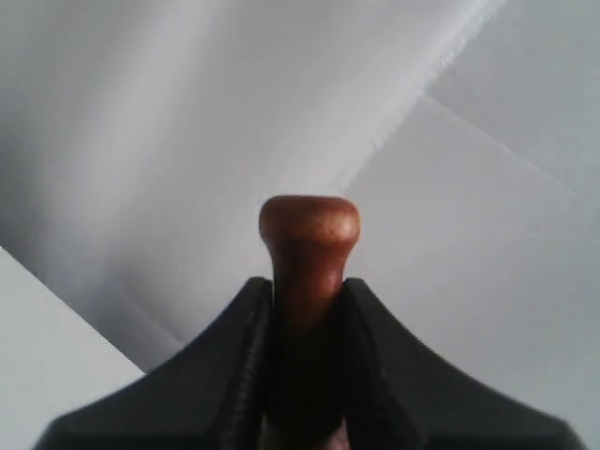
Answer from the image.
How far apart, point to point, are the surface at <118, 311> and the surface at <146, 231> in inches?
about 4.8 inches
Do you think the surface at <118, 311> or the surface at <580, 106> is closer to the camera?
the surface at <580, 106>
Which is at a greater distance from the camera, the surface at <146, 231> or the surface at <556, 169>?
the surface at <146, 231>
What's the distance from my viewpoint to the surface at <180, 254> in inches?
about 22.2 inches
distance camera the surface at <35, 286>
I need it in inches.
about 18.9 inches
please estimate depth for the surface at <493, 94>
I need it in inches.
about 17.4 inches
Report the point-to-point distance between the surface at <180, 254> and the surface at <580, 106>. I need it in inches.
about 17.7 inches
